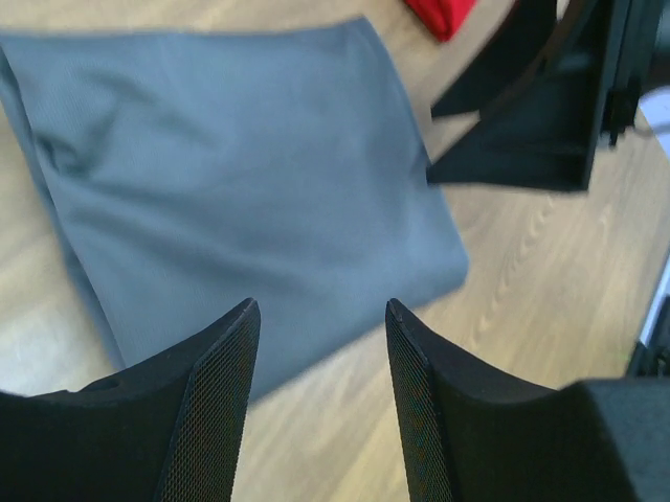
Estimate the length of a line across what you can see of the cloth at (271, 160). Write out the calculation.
Physical span ≈ 21.8 cm
Edges: (61, 243), (408, 106)
Span in the image = √((408 - 61)² + (243 - 106)²) = 373 px
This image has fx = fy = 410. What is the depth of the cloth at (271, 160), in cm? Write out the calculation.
Depth = focal length · physical span / span in the image = 410 · 21.8 / 373 = 24.0 cm
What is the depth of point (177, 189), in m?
0.217
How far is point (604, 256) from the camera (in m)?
0.435
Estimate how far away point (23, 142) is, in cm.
17.9
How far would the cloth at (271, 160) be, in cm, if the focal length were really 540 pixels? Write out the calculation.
Depth = focal length · physical span / span in the image = 540 · 21.8 / 373 = 31.6 cm
